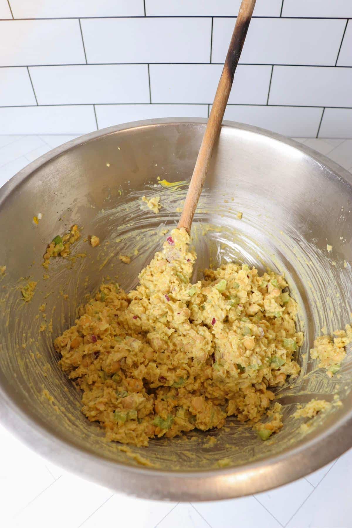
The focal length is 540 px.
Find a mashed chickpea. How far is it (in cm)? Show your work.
Position in the image: (181, 349)
Edges: (69, 376), (293, 319)
Size in pixels = √((293 - 69)² + (376 - 319)²) = 231 px
True size ≈ 20.5 cm
Distance from the camera = focal length · true size / size in pixels = 540 · 20.5 / 231 = 47.9 cm
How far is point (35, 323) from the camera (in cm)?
47.3
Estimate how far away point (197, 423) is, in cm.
45.5
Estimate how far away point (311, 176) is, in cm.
48.9
